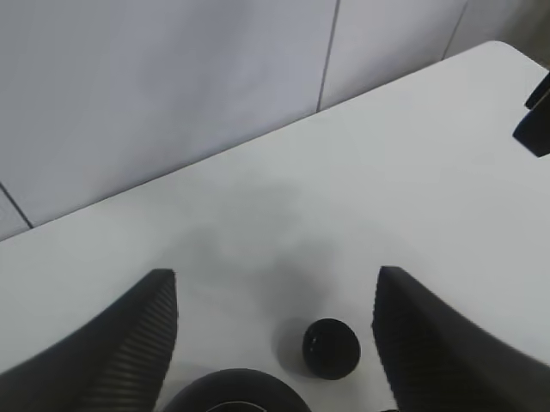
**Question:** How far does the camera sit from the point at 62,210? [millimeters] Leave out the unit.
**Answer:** 484

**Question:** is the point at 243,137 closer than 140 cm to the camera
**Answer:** yep

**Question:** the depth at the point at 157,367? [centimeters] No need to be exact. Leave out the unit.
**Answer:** 10

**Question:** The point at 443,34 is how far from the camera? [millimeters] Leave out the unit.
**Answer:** 718

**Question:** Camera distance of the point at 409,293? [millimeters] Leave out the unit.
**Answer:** 100

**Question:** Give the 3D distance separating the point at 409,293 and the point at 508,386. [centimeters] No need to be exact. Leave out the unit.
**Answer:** 4

